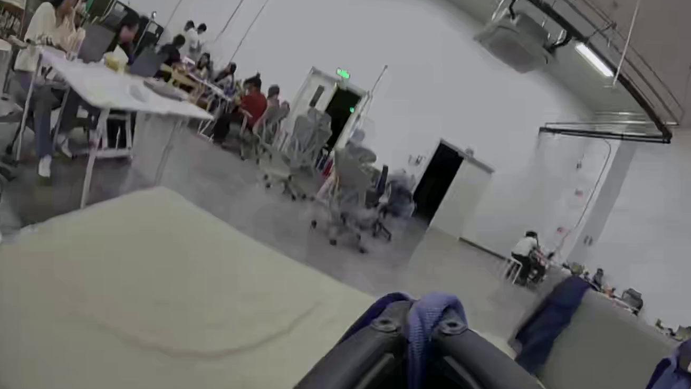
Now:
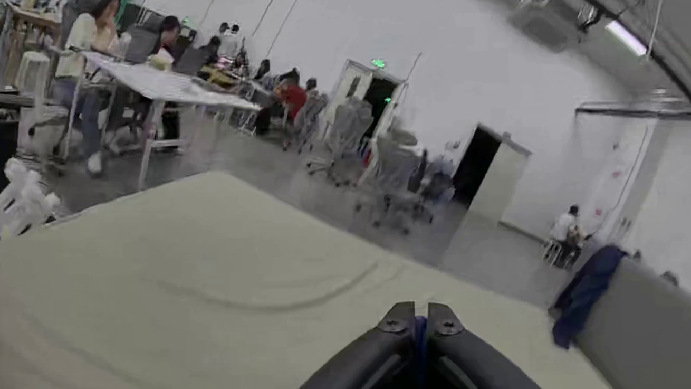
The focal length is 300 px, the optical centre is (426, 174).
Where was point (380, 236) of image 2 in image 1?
[335, 256]
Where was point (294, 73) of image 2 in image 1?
[256, 79]
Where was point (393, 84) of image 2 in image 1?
[357, 96]
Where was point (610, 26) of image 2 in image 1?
[579, 47]
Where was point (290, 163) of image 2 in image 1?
[247, 174]
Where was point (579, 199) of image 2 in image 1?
[540, 218]
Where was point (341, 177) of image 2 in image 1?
[298, 190]
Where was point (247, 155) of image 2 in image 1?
[202, 165]
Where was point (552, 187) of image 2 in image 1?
[513, 205]
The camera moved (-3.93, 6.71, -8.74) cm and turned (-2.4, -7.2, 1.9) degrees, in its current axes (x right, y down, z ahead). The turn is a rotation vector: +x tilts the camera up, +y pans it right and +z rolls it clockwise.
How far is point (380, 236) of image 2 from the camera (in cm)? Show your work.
Match in image 1: (335, 256)
Lens distortion: small
Corrected for the turn = (335, 256) rotated by (2.4, 7.2, -1.9) degrees = (378, 243)
Disparity in y = 243 - 236 = 7 px, too small to triangulate
Depth ≈ 302.9 cm
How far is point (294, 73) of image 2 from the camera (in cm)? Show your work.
Match in image 1: (256, 79)
Lens distortion: too large to triangulate
Depth ≈ 449.4 cm
